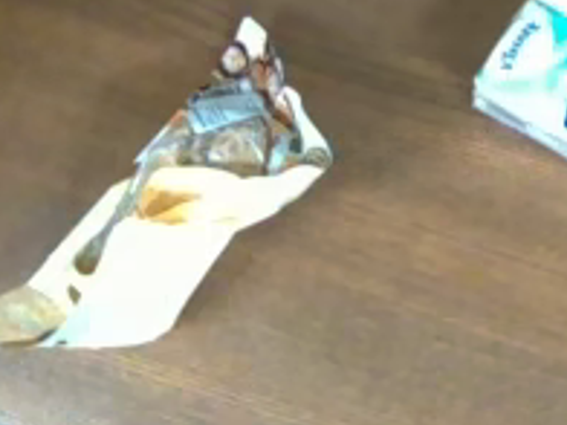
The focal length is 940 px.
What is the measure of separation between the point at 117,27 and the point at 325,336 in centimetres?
21.9

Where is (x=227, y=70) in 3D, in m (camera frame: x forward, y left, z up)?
(0.517, 0.030, 0.079)

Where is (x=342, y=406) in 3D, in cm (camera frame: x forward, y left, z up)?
(48.7, -3.1, -9.6)

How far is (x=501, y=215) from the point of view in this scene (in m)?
0.490

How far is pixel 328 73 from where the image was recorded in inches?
20.63

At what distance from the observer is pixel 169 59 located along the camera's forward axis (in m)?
0.544

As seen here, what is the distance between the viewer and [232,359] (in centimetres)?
50.2

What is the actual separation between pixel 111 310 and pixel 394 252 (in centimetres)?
14.7

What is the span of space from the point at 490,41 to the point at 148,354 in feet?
0.818

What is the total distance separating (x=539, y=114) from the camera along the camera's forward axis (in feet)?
1.454

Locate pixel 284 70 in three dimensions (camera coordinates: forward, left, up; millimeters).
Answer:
(529, -1, 81)

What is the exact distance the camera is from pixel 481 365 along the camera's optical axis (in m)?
0.477

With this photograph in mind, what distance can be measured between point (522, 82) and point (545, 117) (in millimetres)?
20

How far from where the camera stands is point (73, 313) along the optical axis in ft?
1.472

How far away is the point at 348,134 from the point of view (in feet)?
1.688

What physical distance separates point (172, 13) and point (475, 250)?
22.4 cm

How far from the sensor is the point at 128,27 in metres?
0.554
